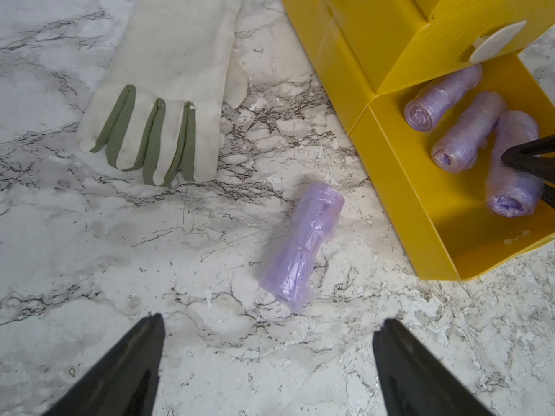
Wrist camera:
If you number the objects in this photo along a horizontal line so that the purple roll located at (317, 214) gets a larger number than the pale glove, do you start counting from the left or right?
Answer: left
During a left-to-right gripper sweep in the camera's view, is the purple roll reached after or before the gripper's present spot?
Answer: after
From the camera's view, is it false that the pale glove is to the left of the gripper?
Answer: no
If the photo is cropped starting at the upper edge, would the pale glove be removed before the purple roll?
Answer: yes
